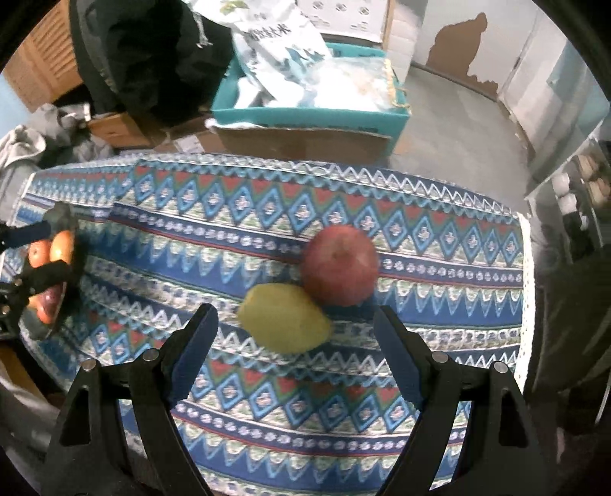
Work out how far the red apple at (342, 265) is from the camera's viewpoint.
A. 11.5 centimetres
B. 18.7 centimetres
B
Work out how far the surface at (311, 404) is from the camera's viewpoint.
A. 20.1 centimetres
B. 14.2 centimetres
A
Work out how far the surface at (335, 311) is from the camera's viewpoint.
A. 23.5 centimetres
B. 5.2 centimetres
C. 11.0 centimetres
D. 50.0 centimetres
A
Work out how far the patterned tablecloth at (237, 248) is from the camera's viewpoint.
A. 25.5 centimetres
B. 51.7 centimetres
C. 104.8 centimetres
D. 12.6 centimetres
A
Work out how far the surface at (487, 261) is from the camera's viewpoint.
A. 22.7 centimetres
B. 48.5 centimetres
A
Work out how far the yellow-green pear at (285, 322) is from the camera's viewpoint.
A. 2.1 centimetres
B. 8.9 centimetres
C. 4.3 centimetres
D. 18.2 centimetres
D
